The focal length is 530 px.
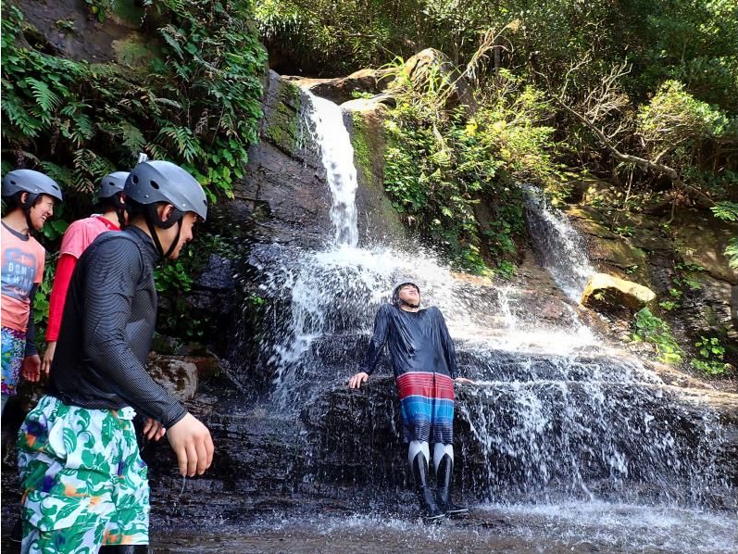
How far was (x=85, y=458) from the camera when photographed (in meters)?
1.63

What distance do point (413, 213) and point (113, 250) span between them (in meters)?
9.64

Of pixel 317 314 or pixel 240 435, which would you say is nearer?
pixel 240 435

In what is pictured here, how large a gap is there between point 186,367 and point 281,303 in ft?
6.36

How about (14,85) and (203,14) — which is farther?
(203,14)

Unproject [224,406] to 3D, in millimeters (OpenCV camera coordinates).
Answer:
(-1491, 1333, 5435)

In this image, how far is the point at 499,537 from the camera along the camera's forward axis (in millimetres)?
3501

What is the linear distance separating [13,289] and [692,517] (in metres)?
5.32

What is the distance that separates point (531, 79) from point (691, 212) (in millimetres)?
5337

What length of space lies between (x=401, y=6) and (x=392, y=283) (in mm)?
11150

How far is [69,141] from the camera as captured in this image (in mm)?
6120

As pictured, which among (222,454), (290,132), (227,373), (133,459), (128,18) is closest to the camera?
(133,459)

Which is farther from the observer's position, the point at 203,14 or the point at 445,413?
the point at 203,14

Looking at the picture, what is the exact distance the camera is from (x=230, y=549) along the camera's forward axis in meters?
3.01

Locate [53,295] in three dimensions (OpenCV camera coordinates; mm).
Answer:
(-1721, 103, 2871)

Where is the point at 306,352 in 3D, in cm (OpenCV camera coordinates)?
(-75, 90, 628)

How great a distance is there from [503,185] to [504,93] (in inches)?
94.1

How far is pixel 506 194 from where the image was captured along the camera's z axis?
41.5 ft

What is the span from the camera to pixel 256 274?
7.23 m

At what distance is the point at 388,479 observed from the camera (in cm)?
442

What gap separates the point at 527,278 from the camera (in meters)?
11.5

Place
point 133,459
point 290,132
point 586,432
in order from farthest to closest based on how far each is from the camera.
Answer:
point 290,132, point 586,432, point 133,459

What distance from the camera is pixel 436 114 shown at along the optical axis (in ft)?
39.8
